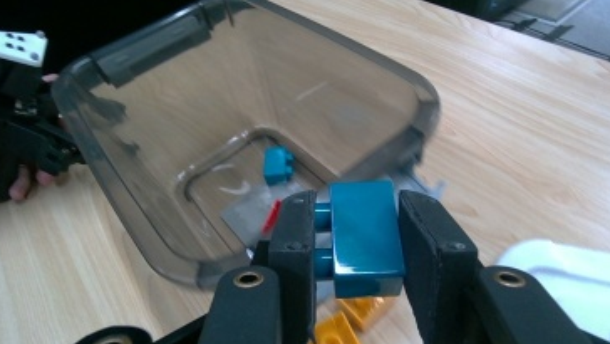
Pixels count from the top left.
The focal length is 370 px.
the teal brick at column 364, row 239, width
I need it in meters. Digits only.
0.018
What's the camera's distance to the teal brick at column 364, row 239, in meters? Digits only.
0.095
